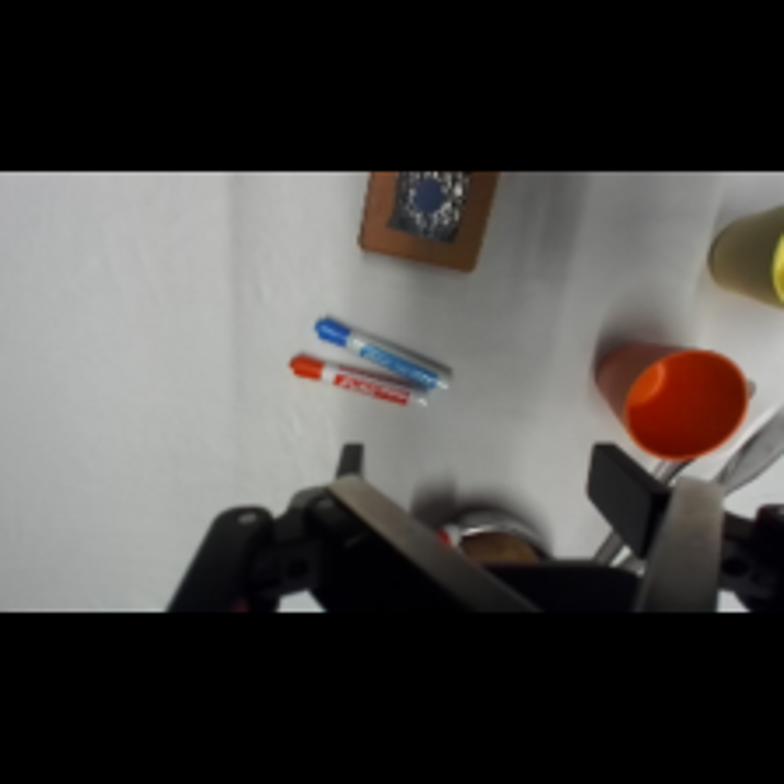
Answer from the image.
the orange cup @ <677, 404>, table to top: 74 mm.
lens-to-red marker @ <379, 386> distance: 375 mm.
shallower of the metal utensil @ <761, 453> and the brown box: The brown box.
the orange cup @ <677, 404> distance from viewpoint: 347 mm.
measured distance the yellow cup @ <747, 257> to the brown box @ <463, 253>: 192 mm.
